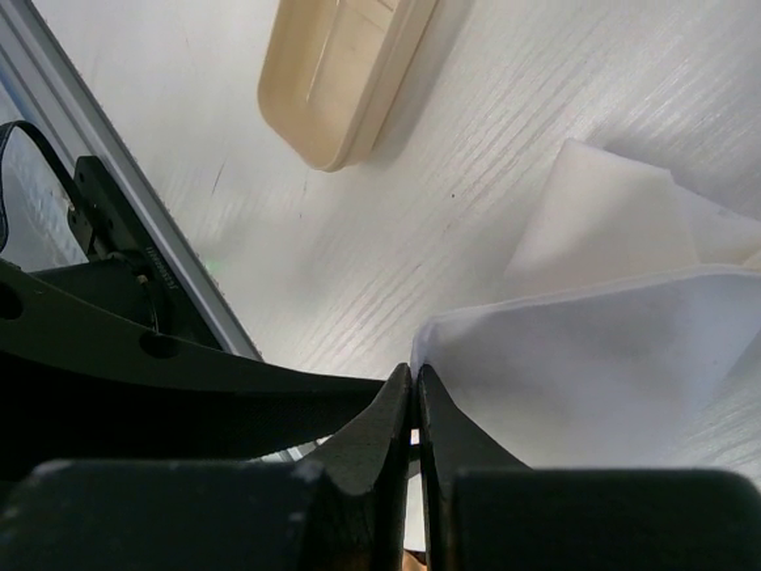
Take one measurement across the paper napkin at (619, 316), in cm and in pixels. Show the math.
Real size: about 6.3 cm
Opposite edges: (521, 240), (714, 389)
Size in the image = sqrt((714 - 521)^2 + (389 - 240)^2) = 244 px
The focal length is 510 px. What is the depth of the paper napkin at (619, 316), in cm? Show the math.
Distance from the camera = focal length * real size / size in the image = 510 * 6.3 / 244 = 13.2 cm
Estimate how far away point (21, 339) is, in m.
0.095
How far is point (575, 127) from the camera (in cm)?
14.7
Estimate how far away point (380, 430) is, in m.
0.095
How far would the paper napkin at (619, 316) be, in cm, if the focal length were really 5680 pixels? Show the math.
Distance from the camera = focal length * real size / size in the image = 5680 * 6.3 / 244 = 146.7 cm
